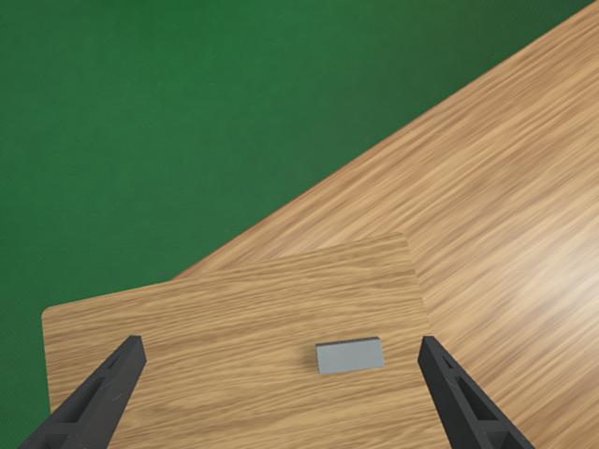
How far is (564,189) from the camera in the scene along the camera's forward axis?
1.248ft

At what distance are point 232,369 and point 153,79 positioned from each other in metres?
1.269

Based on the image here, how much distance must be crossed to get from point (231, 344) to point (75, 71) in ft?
4.653

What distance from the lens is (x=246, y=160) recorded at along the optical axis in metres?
1.233

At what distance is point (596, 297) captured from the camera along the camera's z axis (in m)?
0.362

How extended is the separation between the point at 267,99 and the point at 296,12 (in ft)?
1.255

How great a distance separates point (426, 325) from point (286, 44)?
4.118ft

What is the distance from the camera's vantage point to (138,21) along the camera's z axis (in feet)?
4.335

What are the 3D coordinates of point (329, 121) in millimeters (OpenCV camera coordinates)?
(114, -386, 1254)

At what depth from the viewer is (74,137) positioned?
4.106ft

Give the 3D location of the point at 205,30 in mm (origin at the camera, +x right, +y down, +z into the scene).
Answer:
(-368, -760, 1314)

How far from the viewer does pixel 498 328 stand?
1.175 feet

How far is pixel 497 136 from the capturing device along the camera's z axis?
0.390 meters

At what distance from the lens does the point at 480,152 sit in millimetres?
388

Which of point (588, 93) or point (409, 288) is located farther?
point (588, 93)

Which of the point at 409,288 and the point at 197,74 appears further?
the point at 197,74

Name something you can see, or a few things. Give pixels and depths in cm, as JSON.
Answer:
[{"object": "block", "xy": [349, 355], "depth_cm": 33.8}]
